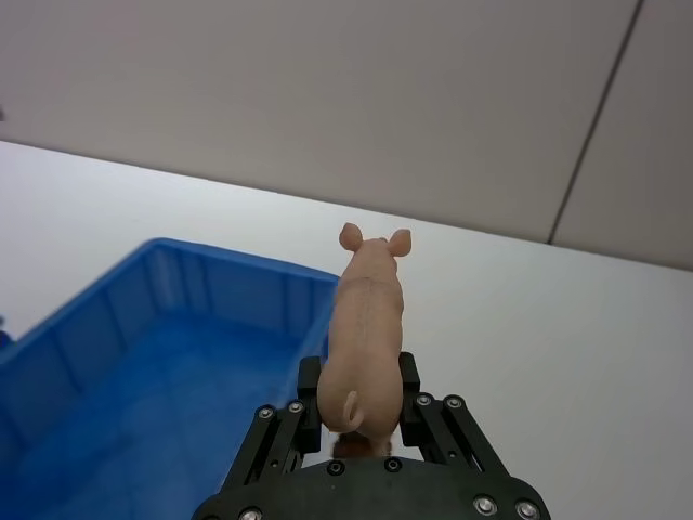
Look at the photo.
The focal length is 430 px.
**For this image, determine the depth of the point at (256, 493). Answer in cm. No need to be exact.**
10

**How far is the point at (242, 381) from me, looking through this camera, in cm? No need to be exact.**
33

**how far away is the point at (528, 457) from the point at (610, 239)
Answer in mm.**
336

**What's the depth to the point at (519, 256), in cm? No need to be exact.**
51

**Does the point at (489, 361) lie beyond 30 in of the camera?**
no

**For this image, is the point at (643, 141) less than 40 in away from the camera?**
yes

